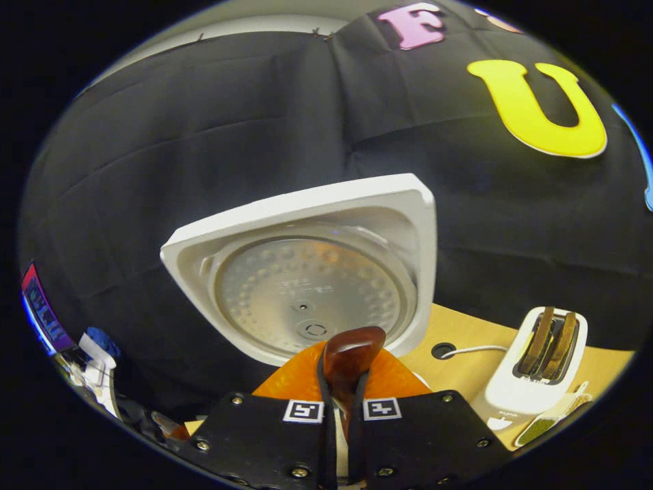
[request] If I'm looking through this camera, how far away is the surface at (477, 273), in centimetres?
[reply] ~42.8 cm
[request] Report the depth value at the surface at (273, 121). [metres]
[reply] ~0.562 m
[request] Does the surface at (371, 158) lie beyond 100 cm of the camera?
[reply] No
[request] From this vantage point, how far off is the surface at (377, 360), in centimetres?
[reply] ~10.4 cm
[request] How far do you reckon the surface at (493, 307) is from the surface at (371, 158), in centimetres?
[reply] ~54.3 cm
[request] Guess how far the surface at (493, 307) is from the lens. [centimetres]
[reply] ~40.7 cm
